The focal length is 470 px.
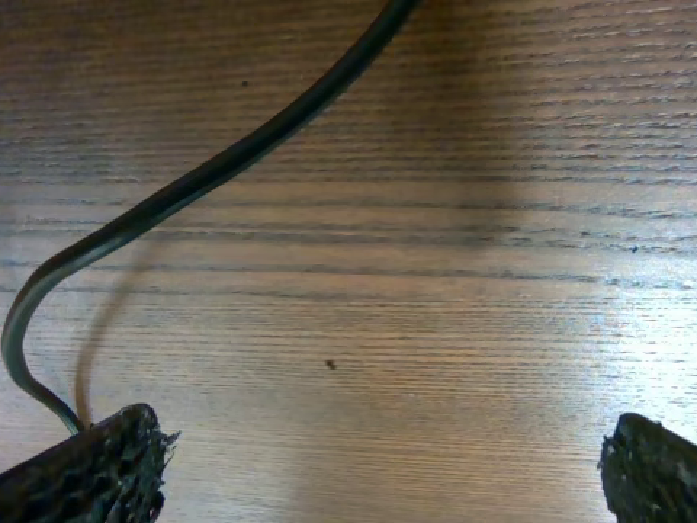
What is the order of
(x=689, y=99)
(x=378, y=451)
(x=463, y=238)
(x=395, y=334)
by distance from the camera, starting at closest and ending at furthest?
(x=689, y=99) < (x=463, y=238) < (x=395, y=334) < (x=378, y=451)

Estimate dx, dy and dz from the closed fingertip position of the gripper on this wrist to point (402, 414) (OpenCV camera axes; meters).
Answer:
(0.011, 0.018, 0.065)

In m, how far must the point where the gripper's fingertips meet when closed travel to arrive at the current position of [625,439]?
0.046

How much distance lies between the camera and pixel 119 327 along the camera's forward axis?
0.547 feet

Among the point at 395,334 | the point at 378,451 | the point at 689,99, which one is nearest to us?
the point at 689,99

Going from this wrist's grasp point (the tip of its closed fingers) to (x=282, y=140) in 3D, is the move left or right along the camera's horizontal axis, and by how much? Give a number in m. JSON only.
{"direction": "left", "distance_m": 0.024}

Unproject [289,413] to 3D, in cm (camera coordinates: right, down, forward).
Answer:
(-2.1, 5.4, 17.1)

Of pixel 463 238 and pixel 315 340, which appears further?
pixel 315 340

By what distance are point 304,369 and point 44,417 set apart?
0.121 m

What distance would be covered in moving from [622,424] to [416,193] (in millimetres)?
69

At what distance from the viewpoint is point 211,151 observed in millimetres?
126

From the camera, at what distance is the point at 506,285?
0.127 m

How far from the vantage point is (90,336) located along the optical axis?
0.172m

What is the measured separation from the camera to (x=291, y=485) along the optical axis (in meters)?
0.193

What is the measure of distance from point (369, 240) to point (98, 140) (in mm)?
78

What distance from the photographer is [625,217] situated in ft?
0.361

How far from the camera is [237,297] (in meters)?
0.149

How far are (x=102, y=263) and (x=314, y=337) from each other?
0.070 meters

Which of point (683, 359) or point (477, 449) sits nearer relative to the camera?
point (683, 359)

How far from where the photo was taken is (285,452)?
7.20 inches

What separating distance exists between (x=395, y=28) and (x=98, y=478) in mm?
102

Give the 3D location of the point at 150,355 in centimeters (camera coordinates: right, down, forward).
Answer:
(-6.9, 3.3, 17.0)

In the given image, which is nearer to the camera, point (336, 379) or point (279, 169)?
point (279, 169)

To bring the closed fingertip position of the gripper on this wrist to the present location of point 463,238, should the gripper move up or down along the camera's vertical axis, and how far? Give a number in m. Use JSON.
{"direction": "up", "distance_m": 0.041}

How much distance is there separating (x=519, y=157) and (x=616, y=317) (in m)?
0.054

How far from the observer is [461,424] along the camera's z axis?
0.157m

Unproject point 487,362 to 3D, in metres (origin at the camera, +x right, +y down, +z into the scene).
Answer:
(0.043, 0.031, 0.141)
